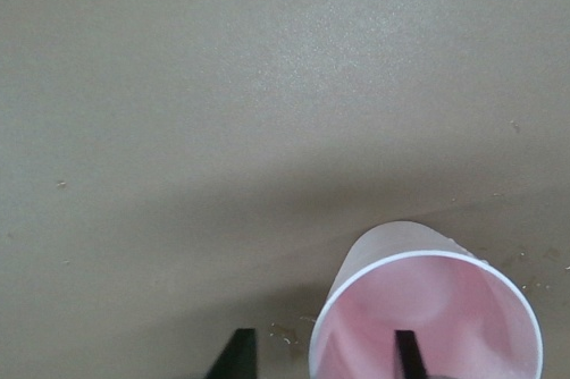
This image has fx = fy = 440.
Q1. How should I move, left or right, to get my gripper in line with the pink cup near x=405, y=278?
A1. right

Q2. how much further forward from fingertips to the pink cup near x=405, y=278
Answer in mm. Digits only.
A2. 59

